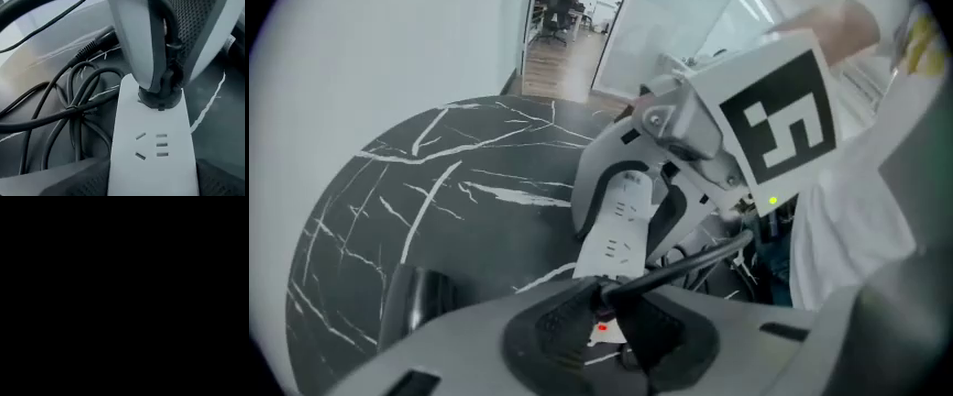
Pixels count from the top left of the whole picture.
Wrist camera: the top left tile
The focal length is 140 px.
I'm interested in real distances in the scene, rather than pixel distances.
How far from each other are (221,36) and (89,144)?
0.136 metres

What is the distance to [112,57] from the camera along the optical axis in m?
0.204

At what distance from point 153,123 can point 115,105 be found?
0.191ft

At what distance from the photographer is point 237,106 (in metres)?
0.106

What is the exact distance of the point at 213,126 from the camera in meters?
0.105

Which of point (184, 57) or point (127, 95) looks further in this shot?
point (127, 95)

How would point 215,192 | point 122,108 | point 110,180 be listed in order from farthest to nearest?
point 122,108, point 110,180, point 215,192

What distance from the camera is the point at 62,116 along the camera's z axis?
12.1cm

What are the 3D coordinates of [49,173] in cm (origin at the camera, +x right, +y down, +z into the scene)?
(-3.8, 3.7, 6.4)

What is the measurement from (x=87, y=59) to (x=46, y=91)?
0.077 meters

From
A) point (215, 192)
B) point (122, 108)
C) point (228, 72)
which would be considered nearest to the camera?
point (215, 192)

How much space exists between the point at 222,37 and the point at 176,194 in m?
0.099

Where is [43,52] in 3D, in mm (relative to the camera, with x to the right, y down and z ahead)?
(-169, -91, 276)

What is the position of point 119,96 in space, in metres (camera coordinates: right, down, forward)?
(-0.003, -0.001, 0.116)

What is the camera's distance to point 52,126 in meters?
0.155

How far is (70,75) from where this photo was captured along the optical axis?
0.548 ft

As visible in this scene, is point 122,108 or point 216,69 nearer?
point 122,108

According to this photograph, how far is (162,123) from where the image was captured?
9.5cm

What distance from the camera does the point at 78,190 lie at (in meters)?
0.061

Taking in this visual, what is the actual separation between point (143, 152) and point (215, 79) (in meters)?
0.116

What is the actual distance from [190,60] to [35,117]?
0.169 m

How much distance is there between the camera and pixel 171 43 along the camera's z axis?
0.212 feet
